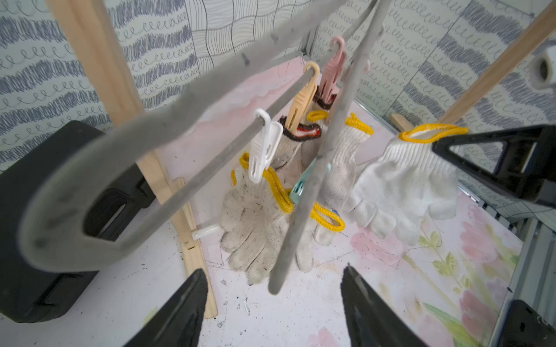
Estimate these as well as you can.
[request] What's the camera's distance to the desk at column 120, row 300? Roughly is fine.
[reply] Around 0.28 metres
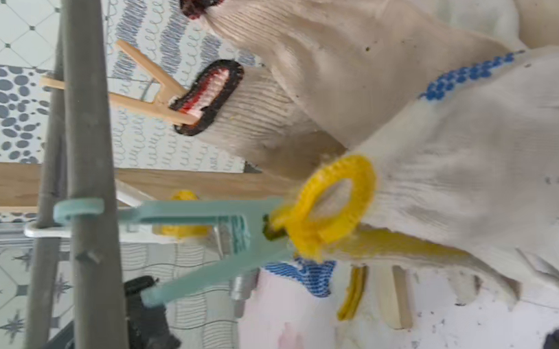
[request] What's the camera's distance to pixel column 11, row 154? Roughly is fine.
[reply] Around 0.82 metres
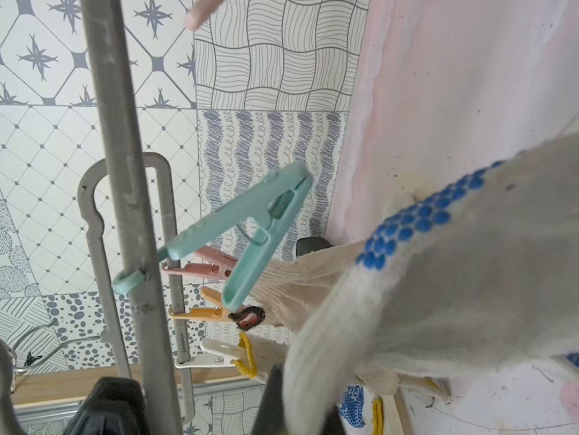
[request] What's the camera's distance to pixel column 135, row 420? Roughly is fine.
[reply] Around 0.15 metres
